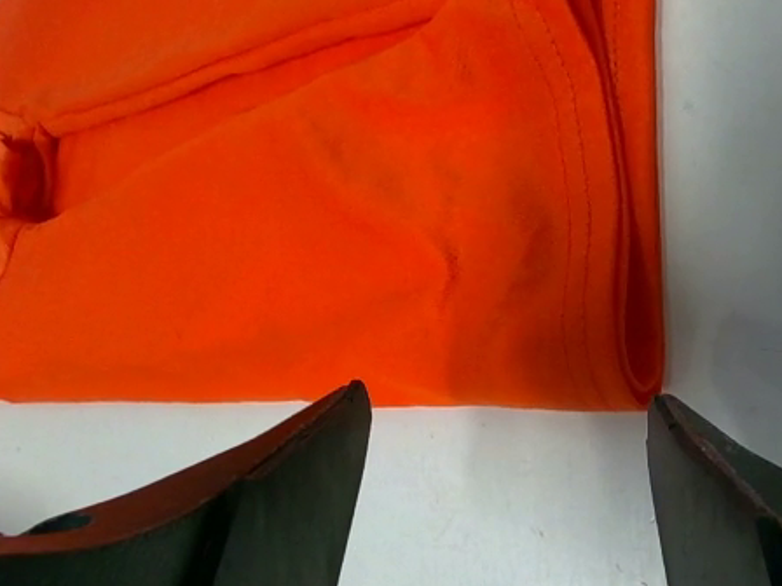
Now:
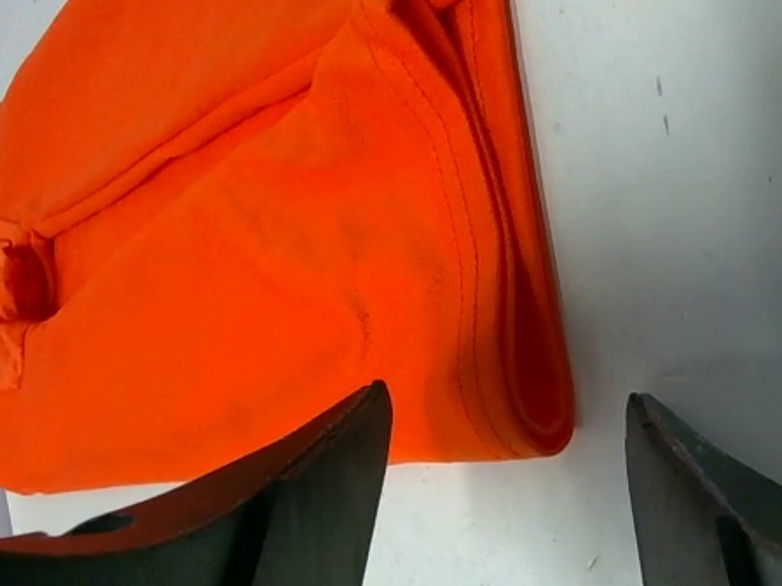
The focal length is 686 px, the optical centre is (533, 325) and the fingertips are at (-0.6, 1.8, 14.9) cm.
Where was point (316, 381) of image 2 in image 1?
[384, 316]
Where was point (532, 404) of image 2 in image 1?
[634, 361]
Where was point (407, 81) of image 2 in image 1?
[544, 37]
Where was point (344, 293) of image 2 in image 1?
[432, 234]
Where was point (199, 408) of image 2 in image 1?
[228, 331]
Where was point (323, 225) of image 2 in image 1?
[417, 164]
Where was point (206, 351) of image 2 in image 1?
[247, 274]
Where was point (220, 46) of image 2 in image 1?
out of view
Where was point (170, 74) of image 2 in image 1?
out of view
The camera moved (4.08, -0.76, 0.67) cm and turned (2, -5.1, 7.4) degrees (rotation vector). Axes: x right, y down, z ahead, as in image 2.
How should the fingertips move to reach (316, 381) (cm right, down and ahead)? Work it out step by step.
Match in image 1: (384, 316)
Lens distortion: small
Corrected for the turn = (384, 316) rotated by (-2, 5.1, -7.4) degrees = (448, 355)
Shift in x = 448 − 316 = 132 px
Pixels from centre = 448 − 533 = -85 px
Depth = (focal length × move right − pixels from centre × move ahead) / shift = (686 × 4.08 − (-85) × 0.67) / 132 = (2798.88 − (-56.95)) / 132 = 2855.83 / 132 = 21.6 cm
Right of the camera = (x − centre x) × depth / focal length = (316 − 533) × 21.6 / 686 = -6.8 cm
Down from the camera = (y − centre y) × depth / focal length = (381 − 325) × 21.6 / 686 = 1.8 cm
Offset = (right, down, depth) − fingertips = (-6.8, 1.8, 21.6) − (-0.6, 1.8, 14.9) = (-6.2, 0.0, 6.7) cm
If I closed now, would that point be between the fingertips? no
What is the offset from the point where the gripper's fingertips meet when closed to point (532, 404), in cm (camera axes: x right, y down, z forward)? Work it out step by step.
Match in image 1: (634, 361)
Lens distortion: small
Corrected for the turn = (634, 361) rotated by (-2, 5.1, -7.4) degrees = (703, 368)
Shift in x = 703 − 532 = 171 px
Pixels from centre = 703 − 533 = 170 px
Depth = (focal length × move right − pixels from centre × move ahead) / shift = (686 × 4.08 − 170 × 0.67) / 171 = (2798.88 − 113.9) / 171 = 2684.98 / 171 = 15.7 cm
Right of the camera = (x − centre x) × depth / focal length = (532 − 533) × 15.7 / 686 = 0.0 cm
Down from the camera = (y − centre y) × depth / focal length = (404 − 325) × 15.7 / 686 = 1.8 cm
Offset = (right, down, depth) − fingertips = (0.0, 1.8, 15.7) − (-0.6, 1.8, 14.9) = (0.6, 0.0, 0.8) cm
If I closed now, would that point be between the fingertips? yes
